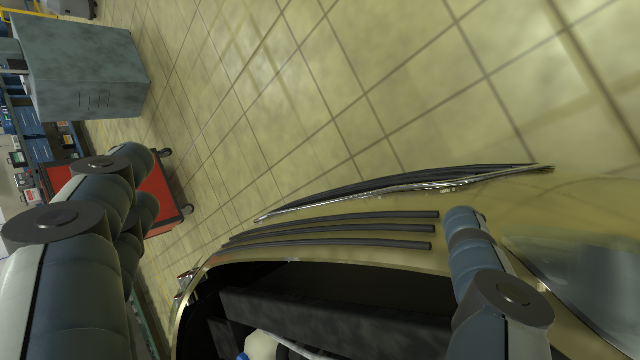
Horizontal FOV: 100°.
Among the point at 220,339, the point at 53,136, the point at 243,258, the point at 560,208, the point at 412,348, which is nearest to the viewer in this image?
the point at 560,208

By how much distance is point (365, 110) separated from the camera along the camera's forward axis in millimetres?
1166

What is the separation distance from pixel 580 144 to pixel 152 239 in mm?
4453

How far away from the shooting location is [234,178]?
2.00 metres

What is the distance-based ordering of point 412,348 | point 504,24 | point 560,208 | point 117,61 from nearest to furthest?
point 560,208 → point 412,348 → point 504,24 → point 117,61

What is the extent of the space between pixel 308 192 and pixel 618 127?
118.3cm

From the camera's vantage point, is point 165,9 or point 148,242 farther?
point 148,242

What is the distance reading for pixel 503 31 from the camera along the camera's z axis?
31.73 inches

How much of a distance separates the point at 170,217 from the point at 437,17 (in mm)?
2449

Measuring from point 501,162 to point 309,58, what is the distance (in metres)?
0.93

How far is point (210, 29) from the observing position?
177.4 centimetres

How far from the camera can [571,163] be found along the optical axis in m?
0.77

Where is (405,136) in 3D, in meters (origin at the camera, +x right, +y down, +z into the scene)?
(0.338, -0.172, 1.076)

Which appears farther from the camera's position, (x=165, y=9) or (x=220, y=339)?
(x=165, y=9)

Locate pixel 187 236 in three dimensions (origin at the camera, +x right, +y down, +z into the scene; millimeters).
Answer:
(-1414, 603, 2902)

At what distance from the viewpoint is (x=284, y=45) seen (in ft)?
4.54

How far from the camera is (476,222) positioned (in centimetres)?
11.4

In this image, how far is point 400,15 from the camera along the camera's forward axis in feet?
3.23

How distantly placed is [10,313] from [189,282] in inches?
39.67

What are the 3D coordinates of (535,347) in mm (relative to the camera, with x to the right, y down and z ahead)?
(49, 38, 61)

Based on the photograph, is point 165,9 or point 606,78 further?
point 165,9

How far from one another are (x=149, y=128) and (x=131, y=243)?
337.4 cm

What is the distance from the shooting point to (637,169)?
2.277ft
